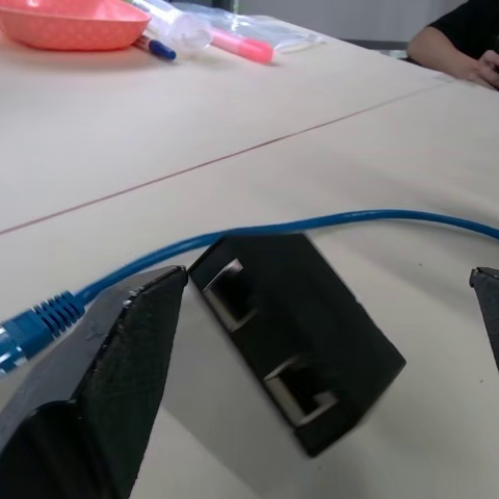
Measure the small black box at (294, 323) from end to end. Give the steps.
Physical size ≈ 5.8 cm
Edge pixels: (229, 235), (363, 417)
Size in the image = √((363 - 229)² + (417 - 235)²) = 226 px
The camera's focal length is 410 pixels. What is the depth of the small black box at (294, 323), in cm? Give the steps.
Distance = focal length × physical size / size in the image = 410 × 5.8 / 226 = 10.5 cm
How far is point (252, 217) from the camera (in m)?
0.211
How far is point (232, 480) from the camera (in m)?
0.107
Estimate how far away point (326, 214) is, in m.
0.230
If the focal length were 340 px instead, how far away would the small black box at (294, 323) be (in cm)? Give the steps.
Distance = focal length × physical size / size in the image = 340 × 5.8 / 226 = 8.7 cm
